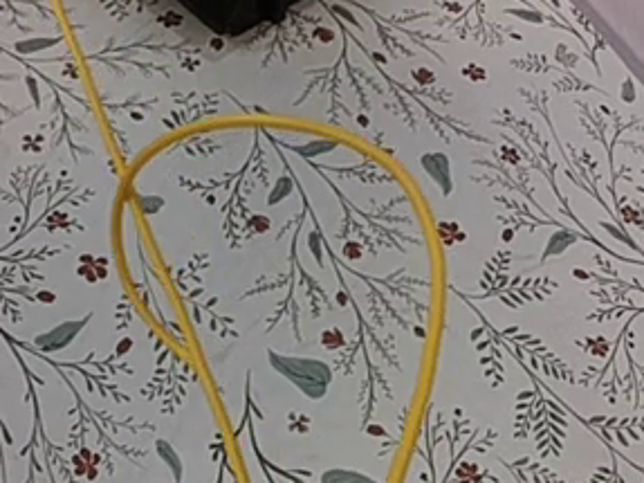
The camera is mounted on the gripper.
the spot at (x=324, y=362) depth (from camera): 0.380 metres
the spot at (x=474, y=221) depth (from camera): 0.446 metres
the spot at (x=530, y=183) depth (from camera): 0.471 metres
the spot at (x=238, y=153) depth (from camera): 0.444 metres
the spot at (x=162, y=430) depth (from camera): 0.346 metres
